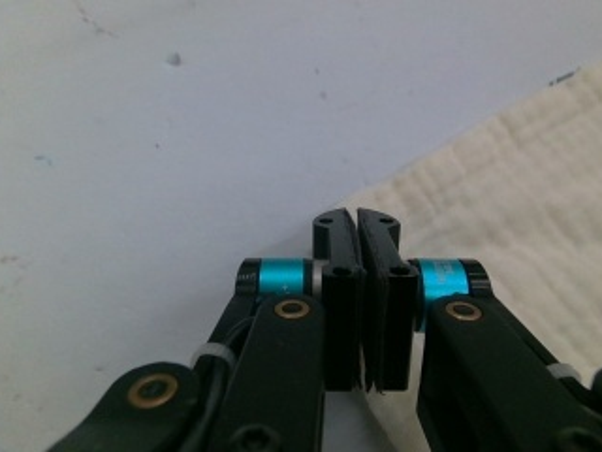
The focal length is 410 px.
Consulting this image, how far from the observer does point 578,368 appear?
10.6 cm

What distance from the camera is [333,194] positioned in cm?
13.1

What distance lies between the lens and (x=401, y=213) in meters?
0.127

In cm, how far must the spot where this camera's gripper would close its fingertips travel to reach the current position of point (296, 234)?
1.9

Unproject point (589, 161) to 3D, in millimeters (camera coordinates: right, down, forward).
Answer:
(100, -23, 138)

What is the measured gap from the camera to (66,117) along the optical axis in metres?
0.145

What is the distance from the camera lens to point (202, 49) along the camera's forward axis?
16.1 centimetres

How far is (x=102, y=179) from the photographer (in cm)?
13.3

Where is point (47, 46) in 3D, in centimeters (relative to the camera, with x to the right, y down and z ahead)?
(-9.9, -7.0, 16.1)

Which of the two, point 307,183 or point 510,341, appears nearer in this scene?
point 510,341

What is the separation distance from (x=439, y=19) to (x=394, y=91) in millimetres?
49

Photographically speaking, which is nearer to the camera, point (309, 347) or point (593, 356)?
point (309, 347)

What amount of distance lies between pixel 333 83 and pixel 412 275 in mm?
100

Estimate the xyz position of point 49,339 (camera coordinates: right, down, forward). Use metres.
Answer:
(-0.066, 0.030, 0.109)

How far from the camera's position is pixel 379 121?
14.5 cm

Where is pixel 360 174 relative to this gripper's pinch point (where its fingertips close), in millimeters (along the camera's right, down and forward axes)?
(7, -25, 21)

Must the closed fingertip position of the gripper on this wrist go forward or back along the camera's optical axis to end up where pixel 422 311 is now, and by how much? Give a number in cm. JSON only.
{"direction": "back", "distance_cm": 3.3}

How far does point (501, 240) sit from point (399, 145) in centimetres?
4.5

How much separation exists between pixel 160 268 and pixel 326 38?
0.112 meters

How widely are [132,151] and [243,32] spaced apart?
0.069 metres

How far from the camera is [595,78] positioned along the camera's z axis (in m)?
0.157

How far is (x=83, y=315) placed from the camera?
0.112 meters

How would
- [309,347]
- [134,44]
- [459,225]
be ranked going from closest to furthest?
[309,347], [459,225], [134,44]

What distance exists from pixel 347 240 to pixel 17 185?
109 mm

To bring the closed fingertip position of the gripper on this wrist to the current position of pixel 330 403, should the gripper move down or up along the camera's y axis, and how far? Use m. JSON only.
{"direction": "down", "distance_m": 0.036}

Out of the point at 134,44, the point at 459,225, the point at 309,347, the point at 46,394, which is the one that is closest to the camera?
the point at 309,347

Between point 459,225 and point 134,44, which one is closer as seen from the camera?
point 459,225
